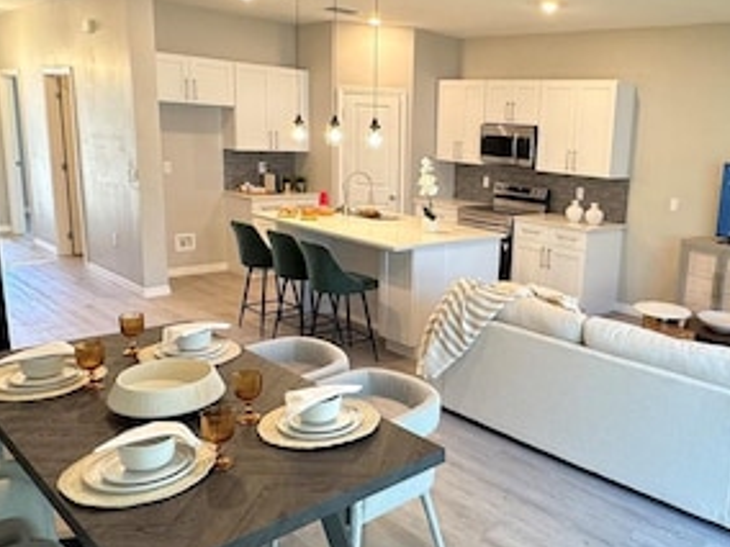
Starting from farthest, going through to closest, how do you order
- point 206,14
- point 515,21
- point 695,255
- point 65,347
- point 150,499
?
point 206,14 > point 515,21 > point 695,255 > point 65,347 > point 150,499

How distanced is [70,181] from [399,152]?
12.1ft

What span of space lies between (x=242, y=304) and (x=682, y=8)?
425cm

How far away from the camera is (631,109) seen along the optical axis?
585 cm

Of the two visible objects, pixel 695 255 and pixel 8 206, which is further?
pixel 8 206

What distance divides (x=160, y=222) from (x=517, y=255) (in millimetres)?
3261

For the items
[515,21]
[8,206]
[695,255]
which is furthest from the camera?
[8,206]

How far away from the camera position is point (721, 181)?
5.19 m

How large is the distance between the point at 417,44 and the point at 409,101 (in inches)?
23.0

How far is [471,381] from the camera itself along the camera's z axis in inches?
142

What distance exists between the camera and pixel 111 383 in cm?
246

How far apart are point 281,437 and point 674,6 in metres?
4.41

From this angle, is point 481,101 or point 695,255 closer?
point 695,255

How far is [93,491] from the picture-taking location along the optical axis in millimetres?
1777

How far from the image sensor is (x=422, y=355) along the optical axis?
376cm

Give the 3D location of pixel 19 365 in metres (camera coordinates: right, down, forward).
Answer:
(-1.05, 0.30, 2.51)

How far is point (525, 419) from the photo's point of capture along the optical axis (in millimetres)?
3348

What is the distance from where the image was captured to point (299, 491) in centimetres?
174

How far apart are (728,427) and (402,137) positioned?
17.4 ft

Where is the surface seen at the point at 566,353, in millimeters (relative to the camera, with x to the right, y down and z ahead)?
(967, 375, 3038)

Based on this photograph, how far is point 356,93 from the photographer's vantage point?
289 inches

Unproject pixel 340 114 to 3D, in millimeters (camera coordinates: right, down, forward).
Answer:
(-157, -1699, 7412)

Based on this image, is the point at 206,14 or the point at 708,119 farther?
the point at 206,14
